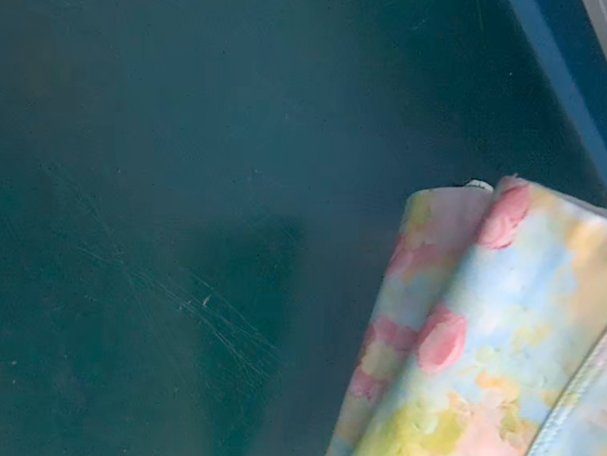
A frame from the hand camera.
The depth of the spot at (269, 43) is 31 cm.
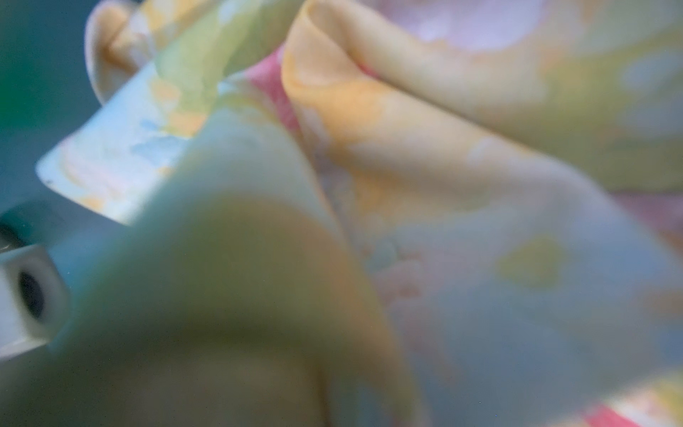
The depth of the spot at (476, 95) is 6 cm.
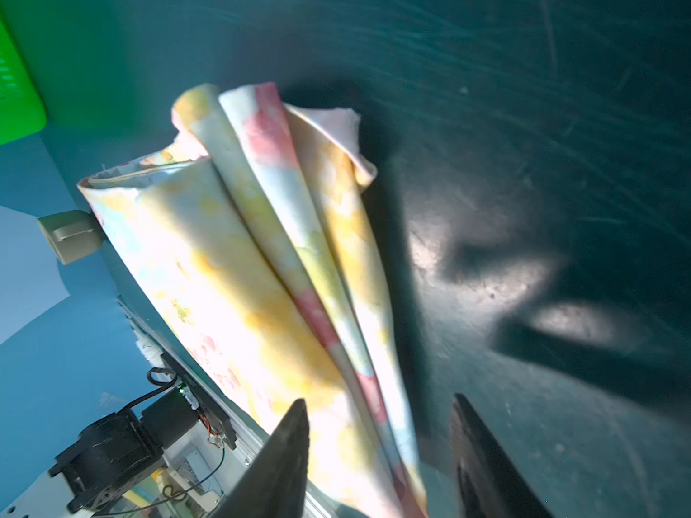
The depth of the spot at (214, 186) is 10 cm.
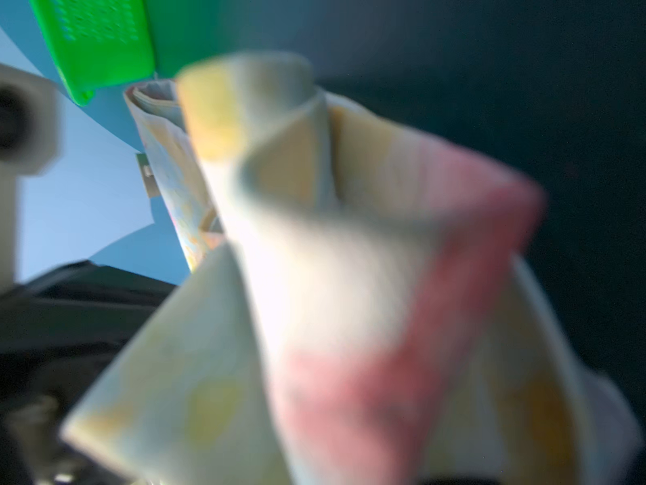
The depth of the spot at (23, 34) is 43 cm.
